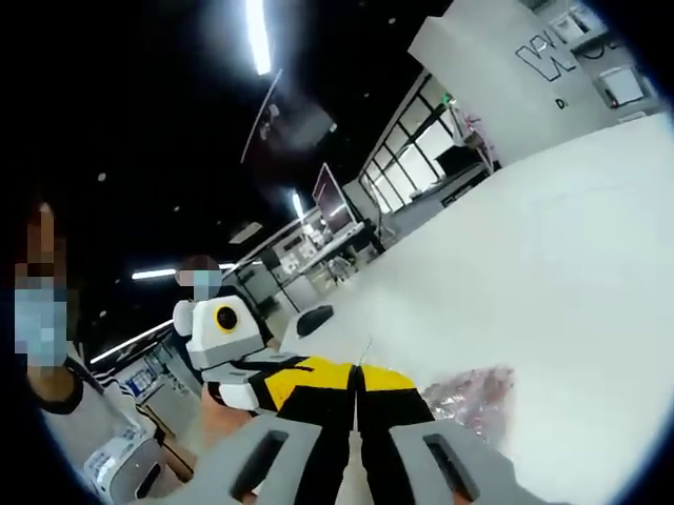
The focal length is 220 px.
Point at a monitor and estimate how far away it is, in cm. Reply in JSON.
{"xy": [329, 195], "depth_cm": 82.3}
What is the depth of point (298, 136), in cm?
69.6
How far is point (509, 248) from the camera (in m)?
0.247
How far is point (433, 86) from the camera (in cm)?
284.6
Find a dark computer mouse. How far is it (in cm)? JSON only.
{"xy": [314, 318], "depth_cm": 49.0}
